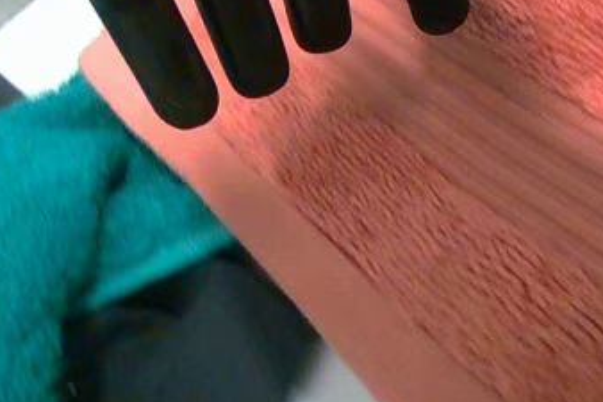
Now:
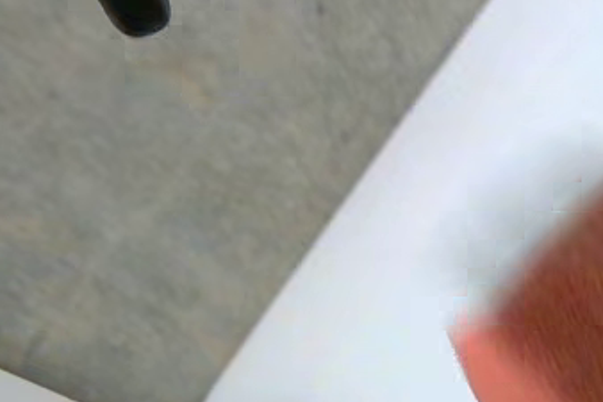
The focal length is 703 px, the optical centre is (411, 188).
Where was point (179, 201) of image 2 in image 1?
out of view
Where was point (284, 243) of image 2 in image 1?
out of view
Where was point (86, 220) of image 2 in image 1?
out of view
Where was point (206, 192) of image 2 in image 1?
out of view
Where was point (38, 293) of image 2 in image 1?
out of view
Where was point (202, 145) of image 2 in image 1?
out of view
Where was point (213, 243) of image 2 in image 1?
out of view
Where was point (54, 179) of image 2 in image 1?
out of view
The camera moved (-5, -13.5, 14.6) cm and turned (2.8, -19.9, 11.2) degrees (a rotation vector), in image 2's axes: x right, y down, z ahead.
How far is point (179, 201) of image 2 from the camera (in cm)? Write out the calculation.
Same point in image 1: out of view, so can't triangulate
Estimated depth ≈ 53.3 cm
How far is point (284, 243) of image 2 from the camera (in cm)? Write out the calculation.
Same point in image 1: out of view, so can't triangulate
Estimated depth ≈ 56.5 cm
